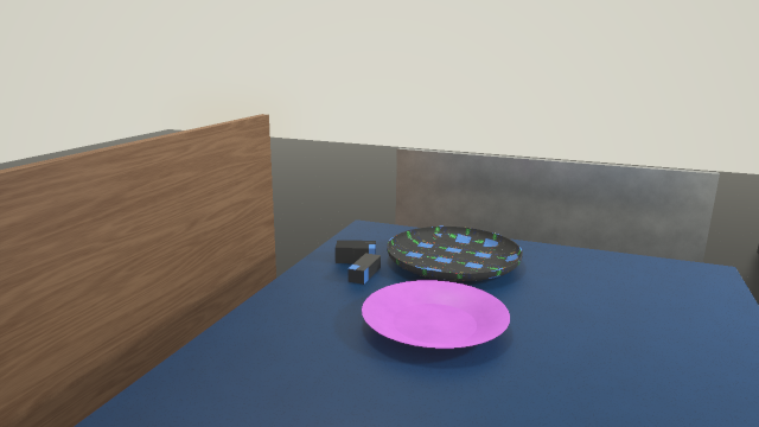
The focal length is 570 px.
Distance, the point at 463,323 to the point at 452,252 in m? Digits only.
0.301
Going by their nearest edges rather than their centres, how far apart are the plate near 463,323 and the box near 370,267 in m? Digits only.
0.071
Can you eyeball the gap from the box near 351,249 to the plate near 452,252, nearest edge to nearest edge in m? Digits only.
0.022
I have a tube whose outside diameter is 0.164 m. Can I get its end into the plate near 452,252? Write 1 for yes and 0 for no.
1
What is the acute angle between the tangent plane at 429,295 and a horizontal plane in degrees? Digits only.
23
